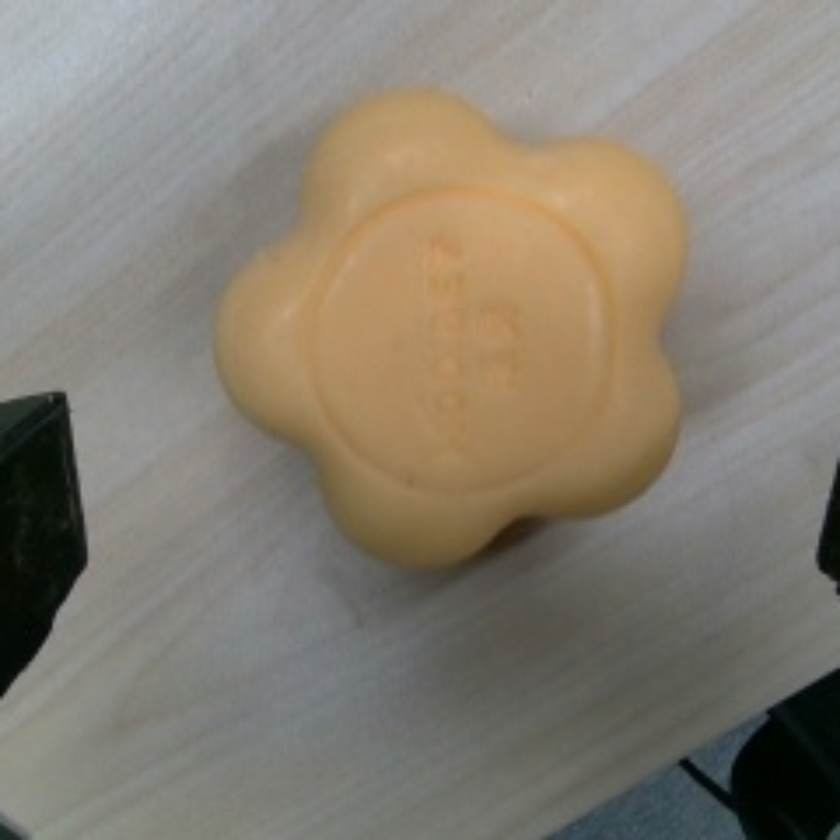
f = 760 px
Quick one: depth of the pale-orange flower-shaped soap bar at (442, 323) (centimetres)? 9.3 cm
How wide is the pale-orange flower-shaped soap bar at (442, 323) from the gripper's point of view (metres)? 0.057 m
